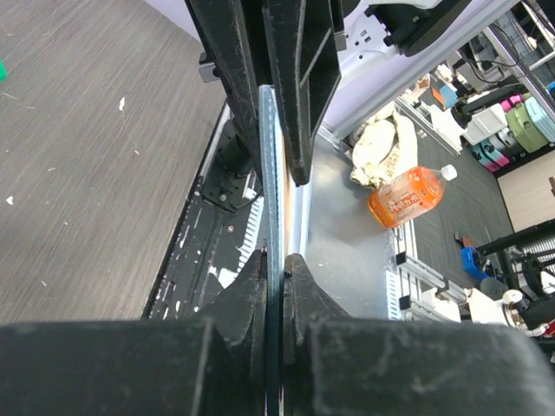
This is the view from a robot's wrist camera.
[request] What's the distance from my viewpoint to the point at 289,123, in mm?
[reply] ~138 millimetres.
[request] How much distance separates the camera from the point at 123,158, in mm?
[reply] ~549 millimetres.
[request] Taking the point at 41,172 as the closer one, how much farther is the point at 195,133, in mm?
[reply] ~198 millimetres.
[request] Using depth, how far is the point at 106,100 from the point at 228,41, in mm?
[reply] ~511 millimetres.
[request] Where along the depth axis is the point at 106,100, counting from the camera, in mm?
[reply] ~577 millimetres.
[request] Camera-to-point at 423,253 range, in mm?
[reply] ~2805 millimetres.
[request] If you measured straight from the point at 195,133 to the point at 423,253 with a ruler, what would you get, in mm?
[reply] ~2522 millimetres.
